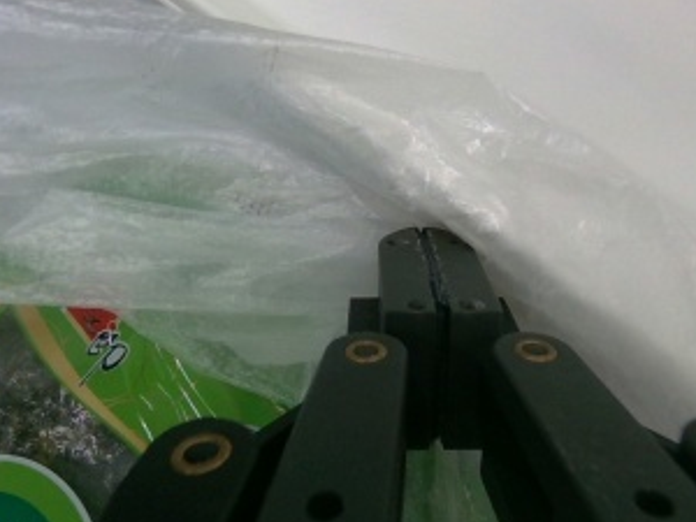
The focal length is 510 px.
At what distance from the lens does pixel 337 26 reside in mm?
135

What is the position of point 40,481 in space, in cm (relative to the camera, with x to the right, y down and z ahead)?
(-5.4, 3.9, 9.4)

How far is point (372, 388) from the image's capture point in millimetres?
64

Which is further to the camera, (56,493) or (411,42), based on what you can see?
(411,42)

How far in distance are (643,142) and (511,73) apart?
3.6cm

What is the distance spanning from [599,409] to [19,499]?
3.87 inches

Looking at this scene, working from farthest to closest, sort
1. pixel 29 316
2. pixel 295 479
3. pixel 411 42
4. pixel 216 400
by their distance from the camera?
pixel 411 42, pixel 29 316, pixel 216 400, pixel 295 479

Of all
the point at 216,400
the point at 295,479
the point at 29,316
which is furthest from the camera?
the point at 29,316

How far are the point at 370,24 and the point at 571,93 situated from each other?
0.057m

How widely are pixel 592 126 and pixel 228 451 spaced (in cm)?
10.8

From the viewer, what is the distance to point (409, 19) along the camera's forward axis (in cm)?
13.7

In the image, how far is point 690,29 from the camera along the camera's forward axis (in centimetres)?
12.0

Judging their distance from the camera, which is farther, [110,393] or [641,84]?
[641,84]

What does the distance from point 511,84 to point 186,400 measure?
99 mm

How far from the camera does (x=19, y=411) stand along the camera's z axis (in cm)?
9.9

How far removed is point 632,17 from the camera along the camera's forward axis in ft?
0.406

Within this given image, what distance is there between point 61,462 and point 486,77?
0.119m

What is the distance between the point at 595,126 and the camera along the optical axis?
0.382 feet

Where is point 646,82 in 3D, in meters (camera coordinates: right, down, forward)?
(0.073, -0.044, 0.117)

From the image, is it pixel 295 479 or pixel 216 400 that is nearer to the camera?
pixel 295 479

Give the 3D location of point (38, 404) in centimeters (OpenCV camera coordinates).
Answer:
(-5.7, 2.7, 9.8)

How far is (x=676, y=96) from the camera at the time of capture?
0.376ft

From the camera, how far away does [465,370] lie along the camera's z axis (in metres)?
0.078
